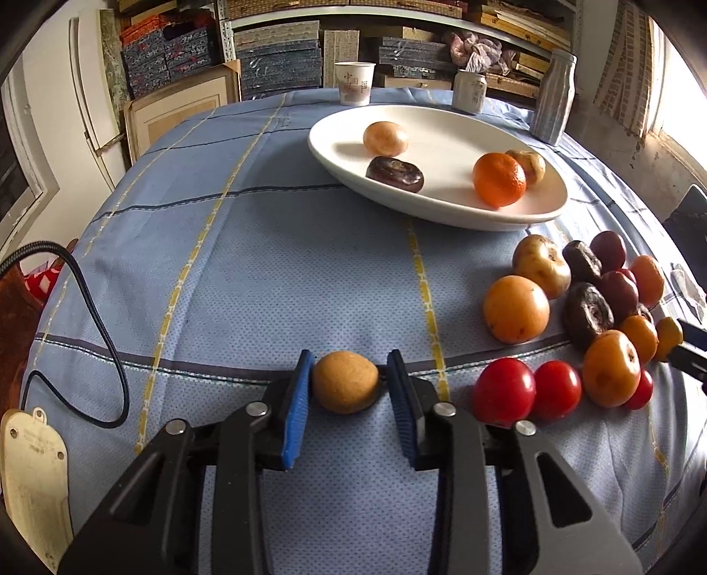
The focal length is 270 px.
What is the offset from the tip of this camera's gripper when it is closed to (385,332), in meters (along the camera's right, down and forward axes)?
(0.019, -0.014, 0.008)

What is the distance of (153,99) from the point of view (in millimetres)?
789

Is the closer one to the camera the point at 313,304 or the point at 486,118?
the point at 313,304

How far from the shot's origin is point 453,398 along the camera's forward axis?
116 millimetres

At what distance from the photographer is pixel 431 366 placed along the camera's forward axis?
0.127 m

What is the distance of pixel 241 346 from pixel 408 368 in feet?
0.284

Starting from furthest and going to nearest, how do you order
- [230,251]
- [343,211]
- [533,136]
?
[533,136], [343,211], [230,251]

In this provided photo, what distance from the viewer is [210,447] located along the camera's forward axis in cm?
6.3

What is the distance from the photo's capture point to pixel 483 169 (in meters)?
0.174

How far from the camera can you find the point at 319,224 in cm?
19.1

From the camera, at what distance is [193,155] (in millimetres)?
288

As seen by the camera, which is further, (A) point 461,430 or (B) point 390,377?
(B) point 390,377

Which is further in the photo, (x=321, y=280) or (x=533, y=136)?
(x=533, y=136)

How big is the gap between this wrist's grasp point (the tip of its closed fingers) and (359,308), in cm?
3.1

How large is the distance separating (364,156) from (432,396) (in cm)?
22.7

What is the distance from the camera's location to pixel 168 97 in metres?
0.799

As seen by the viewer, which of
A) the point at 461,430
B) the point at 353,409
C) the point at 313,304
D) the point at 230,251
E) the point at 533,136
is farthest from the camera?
the point at 533,136

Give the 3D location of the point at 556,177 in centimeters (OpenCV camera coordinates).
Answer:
(20.7, -11.4, 19.5)

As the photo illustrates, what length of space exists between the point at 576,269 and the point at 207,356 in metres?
0.248

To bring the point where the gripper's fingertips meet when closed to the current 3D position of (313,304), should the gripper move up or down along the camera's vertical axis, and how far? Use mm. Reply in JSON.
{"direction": "up", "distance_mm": 27}

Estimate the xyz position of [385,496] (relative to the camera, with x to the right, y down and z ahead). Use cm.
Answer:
(1.5, 8.5, 8.9)

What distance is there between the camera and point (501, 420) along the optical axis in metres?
0.090

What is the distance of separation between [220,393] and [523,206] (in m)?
0.264

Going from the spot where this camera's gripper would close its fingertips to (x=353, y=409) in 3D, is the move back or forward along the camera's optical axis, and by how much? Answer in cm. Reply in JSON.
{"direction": "back", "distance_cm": 2.7}

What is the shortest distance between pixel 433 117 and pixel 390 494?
0.383 meters

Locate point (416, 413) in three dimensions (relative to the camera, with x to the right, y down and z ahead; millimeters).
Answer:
(21, 38, 77)

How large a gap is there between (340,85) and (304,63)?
89.1 cm
